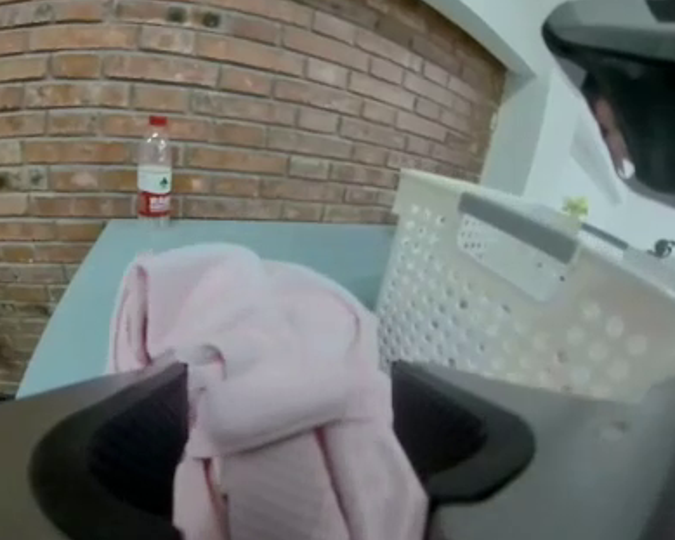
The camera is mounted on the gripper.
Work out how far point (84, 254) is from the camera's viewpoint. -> 0.434 m, roughly.
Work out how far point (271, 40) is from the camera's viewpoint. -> 0.424 m, roughly.
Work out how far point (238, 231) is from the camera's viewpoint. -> 0.556 m, roughly.
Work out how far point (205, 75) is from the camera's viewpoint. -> 0.399 m, roughly.
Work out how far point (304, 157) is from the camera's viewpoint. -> 0.604 m, roughly.
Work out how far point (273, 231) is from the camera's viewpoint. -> 0.604 m, roughly.
